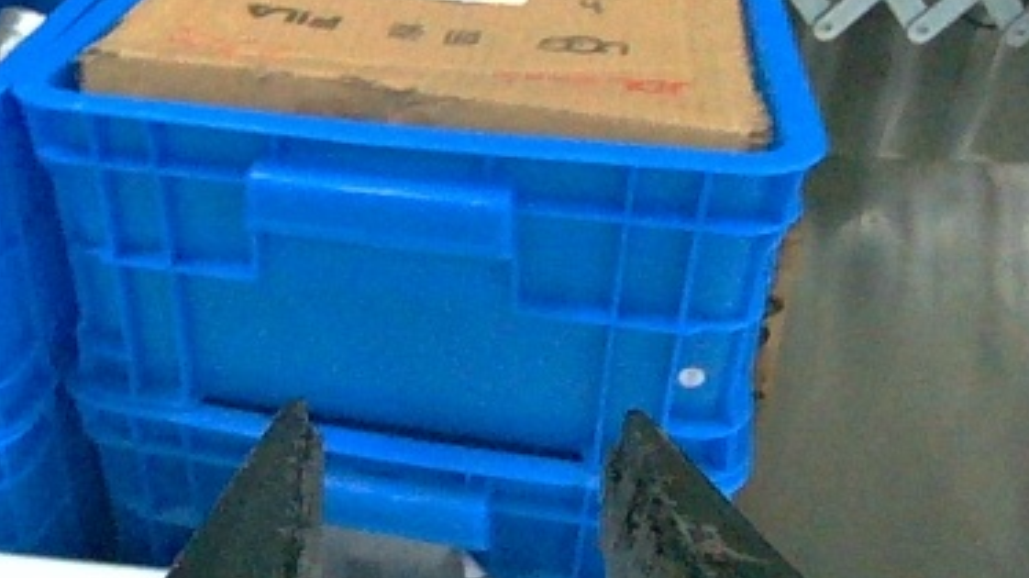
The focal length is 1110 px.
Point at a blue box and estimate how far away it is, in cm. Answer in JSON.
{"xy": [471, 290], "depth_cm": 44.1}
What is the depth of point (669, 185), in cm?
39.9
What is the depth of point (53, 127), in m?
0.444
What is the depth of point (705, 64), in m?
0.479
